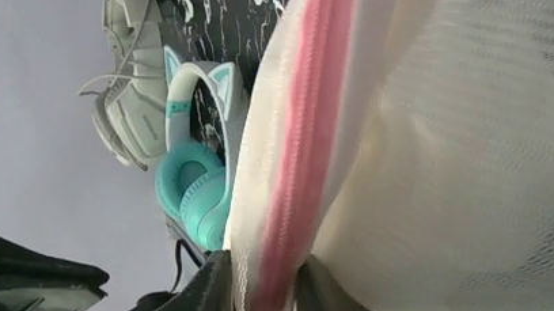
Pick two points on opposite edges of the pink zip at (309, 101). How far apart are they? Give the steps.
Actual span ~ 1.1 cm
Edge pixels: (290, 97), (338, 107)
Span in the image = sqrt((338 - 290)**2 + (107 - 97)**2) = 49 px
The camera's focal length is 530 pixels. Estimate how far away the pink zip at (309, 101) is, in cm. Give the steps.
Distance from the camera = focal length * actual span / span in the image = 530 * 1.1 / 49 = 11.9 cm
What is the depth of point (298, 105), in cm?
12.0
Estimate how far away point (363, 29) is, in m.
0.119
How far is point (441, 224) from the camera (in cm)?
15.2
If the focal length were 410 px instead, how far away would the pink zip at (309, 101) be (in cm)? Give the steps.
Distance from the camera = focal length * actual span / span in the image = 410 * 1.1 / 49 = 9.2 cm
